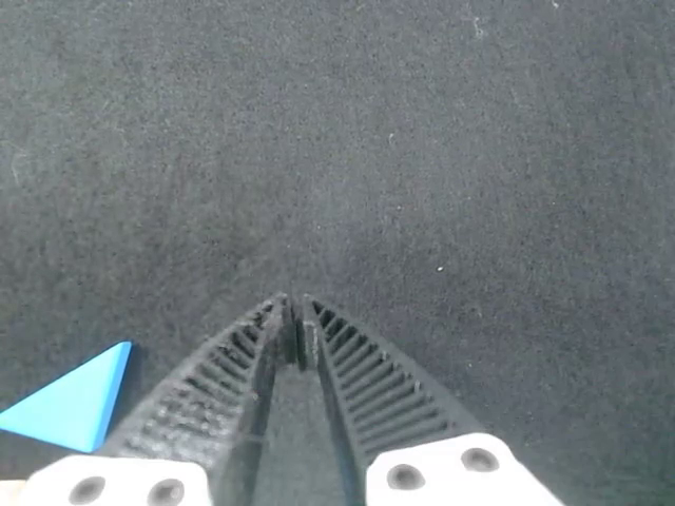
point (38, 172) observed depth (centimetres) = 16.3
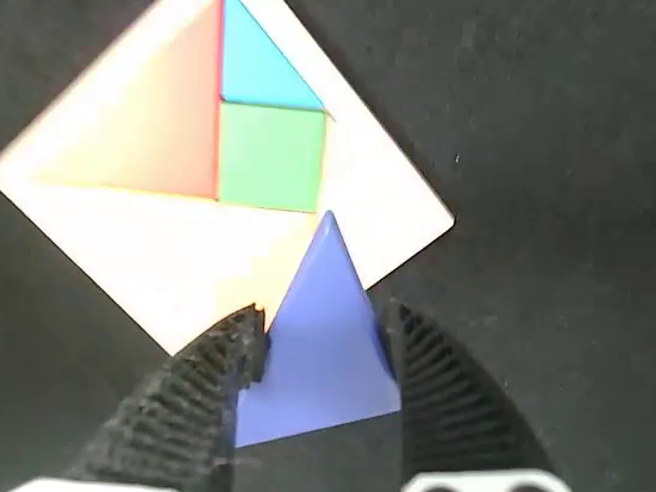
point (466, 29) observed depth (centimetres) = 18.3
